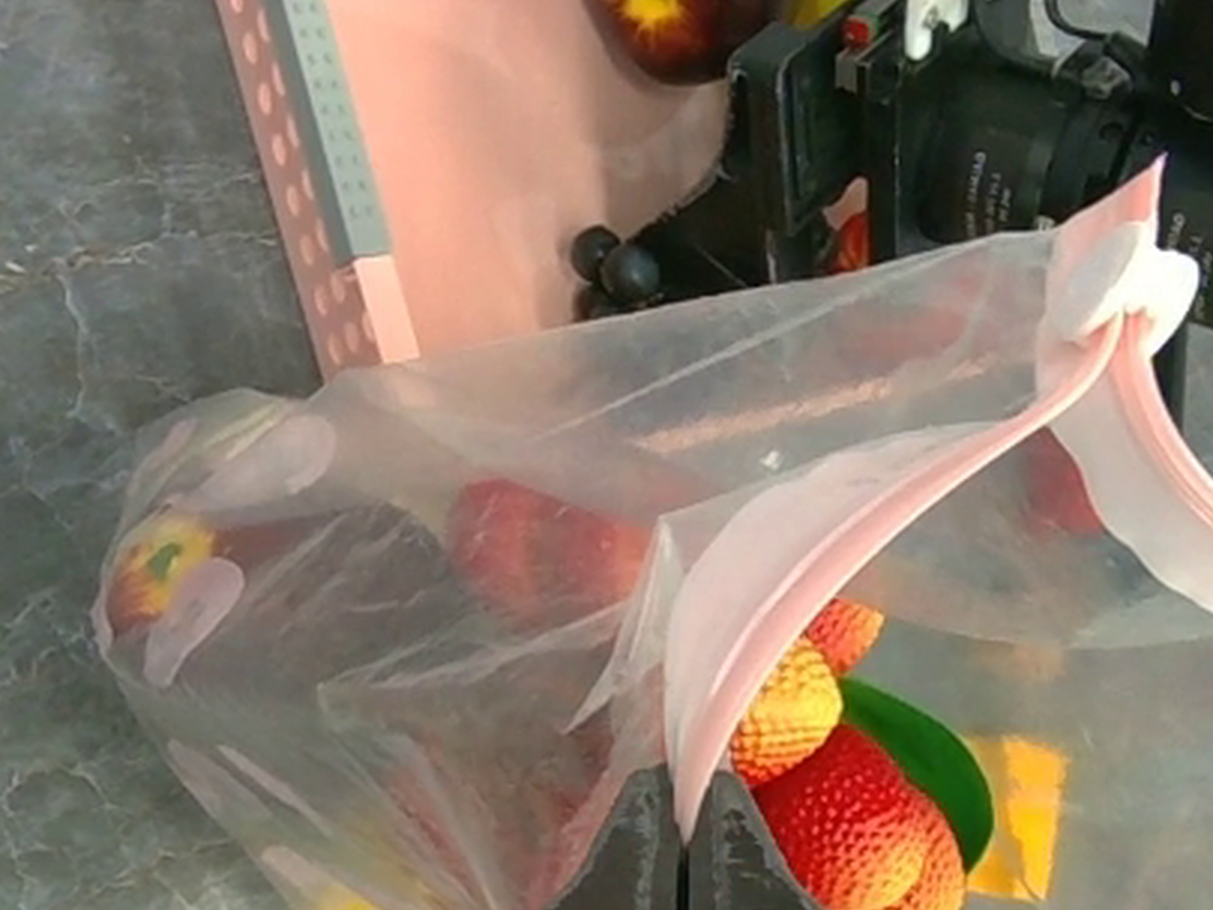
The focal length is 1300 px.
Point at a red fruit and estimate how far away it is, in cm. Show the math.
Pixel: (855, 818)
Endpoints: (803, 763), (907, 894)
Size in pixels = sqrt((907 - 803)^2 + (894 - 763)^2) = 167 px
Actual size ≈ 3.3 cm
Distance from the camera = focal length * actual size / size in pixels = 1300 * 3.3 / 167 = 25.7 cm
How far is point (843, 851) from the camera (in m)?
0.247
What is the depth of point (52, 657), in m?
0.353
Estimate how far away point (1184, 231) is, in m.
0.309
